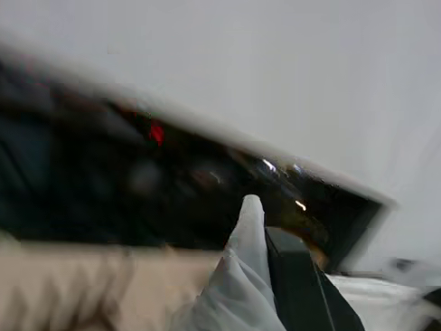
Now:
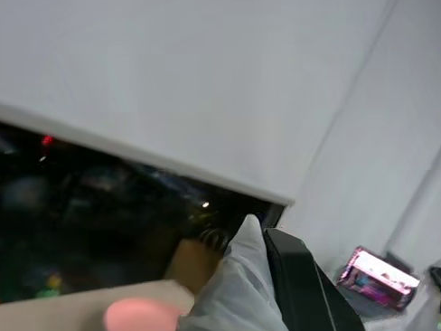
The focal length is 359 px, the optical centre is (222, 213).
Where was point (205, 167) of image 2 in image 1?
[306, 162]
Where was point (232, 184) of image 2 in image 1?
[331, 180]
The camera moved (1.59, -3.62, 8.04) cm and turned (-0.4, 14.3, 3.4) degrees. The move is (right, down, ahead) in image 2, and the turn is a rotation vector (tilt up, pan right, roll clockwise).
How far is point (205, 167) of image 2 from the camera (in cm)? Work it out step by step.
In image 1: (306, 162)
Lens distortion: small
Corrected for the turn = (306, 162) rotated by (0.4, -14.3, -3.4) degrees = (212, 159)
Parallax in y = 159 − 167 = -8 px, too small to triangulate
Estimated depth ≈ 96.0 cm
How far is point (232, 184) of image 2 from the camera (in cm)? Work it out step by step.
In image 1: (331, 180)
Lens distortion: small
Corrected for the turn = (331, 180) rotated by (0.4, -14.3, -3.4) degrees = (236, 175)
Parallax in y = 175 − 184 = -9 px, too small to triangulate
Estimated depth ≈ 105.1 cm
